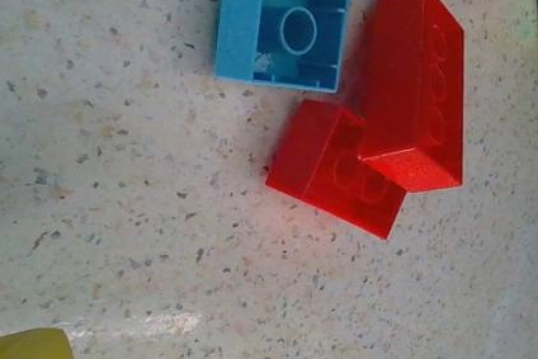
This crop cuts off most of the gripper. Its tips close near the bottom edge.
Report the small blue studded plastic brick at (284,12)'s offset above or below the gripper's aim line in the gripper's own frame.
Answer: Up 5.2 centimeters
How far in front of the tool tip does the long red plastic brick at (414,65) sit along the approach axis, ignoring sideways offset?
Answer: 8.7 centimeters
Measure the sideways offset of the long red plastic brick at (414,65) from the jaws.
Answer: Right 3.1 centimeters
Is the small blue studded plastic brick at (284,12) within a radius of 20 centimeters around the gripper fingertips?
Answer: Yes
